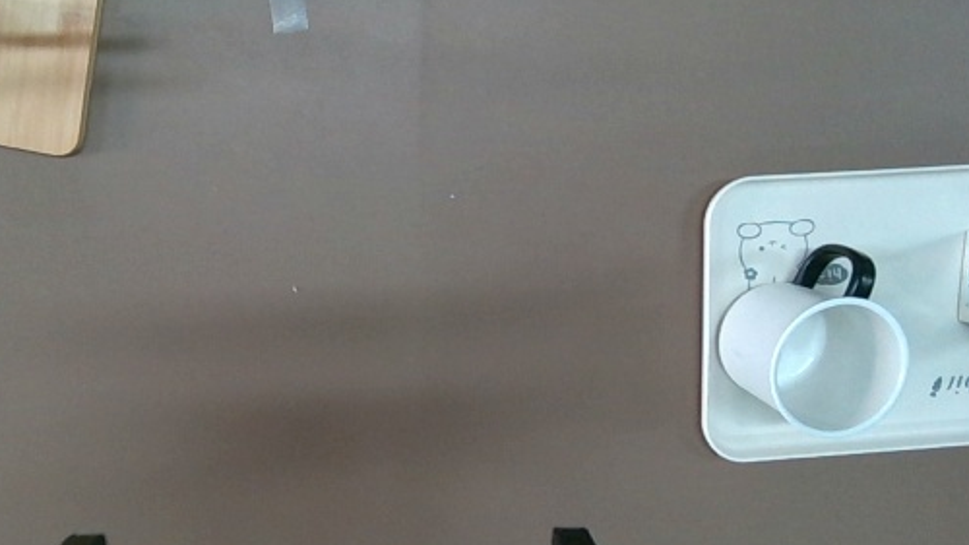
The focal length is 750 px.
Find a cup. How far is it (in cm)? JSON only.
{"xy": [822, 357], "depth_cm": 56.0}
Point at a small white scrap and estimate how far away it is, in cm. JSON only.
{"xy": [287, 2], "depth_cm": 51.3}
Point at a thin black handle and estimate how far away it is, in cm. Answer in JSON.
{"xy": [822, 256], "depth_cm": 53.3}
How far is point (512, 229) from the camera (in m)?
0.546
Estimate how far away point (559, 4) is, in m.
0.525
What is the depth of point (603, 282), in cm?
55.6
